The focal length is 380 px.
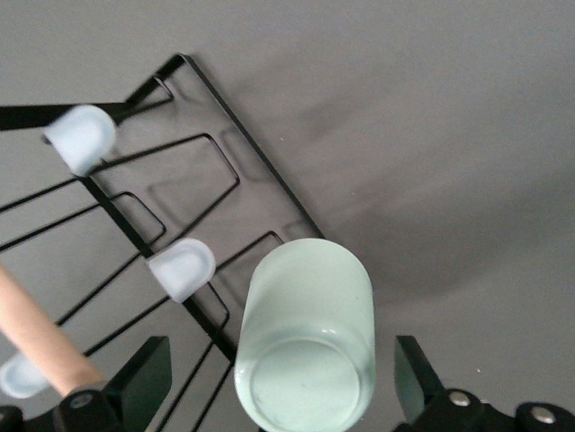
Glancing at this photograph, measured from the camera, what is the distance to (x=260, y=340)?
0.512 feet

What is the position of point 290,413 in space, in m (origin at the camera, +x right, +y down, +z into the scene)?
(0.002, 0.083, 0.159)

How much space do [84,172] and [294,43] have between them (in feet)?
0.59

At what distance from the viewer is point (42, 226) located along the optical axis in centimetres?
33.7

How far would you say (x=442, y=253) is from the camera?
0.29 meters

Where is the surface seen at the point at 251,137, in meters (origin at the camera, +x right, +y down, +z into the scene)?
(-0.027, -0.059, 0.288)

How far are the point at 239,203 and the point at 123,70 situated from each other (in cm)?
13.2

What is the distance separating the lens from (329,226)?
0.30 meters

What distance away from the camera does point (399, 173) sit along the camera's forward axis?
28.0cm

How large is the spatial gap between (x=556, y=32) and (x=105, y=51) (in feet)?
1.03

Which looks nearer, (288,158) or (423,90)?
(423,90)

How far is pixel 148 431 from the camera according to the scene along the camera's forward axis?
0.515 ft

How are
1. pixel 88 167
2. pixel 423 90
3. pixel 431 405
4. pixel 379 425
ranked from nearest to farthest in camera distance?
pixel 431 405 → pixel 88 167 → pixel 423 90 → pixel 379 425

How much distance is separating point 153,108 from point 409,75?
18.9 centimetres

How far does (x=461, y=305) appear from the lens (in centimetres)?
30.1

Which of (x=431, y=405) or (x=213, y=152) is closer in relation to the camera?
(x=431, y=405)

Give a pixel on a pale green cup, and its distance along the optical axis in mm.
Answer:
(304, 345), 151 mm

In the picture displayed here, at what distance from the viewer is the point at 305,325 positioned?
0.15 meters
